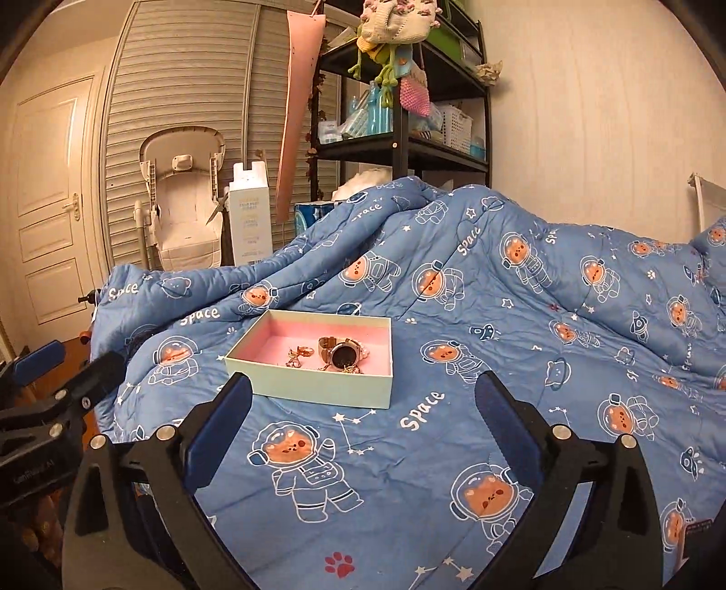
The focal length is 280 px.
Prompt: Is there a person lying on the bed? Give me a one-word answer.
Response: No

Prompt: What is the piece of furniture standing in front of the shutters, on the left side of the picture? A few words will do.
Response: A baby high chair

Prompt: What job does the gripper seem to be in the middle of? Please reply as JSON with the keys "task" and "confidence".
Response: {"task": "picking up or putting away accessories in an open box on the bed", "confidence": "medium"}

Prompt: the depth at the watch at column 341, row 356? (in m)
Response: 0.366

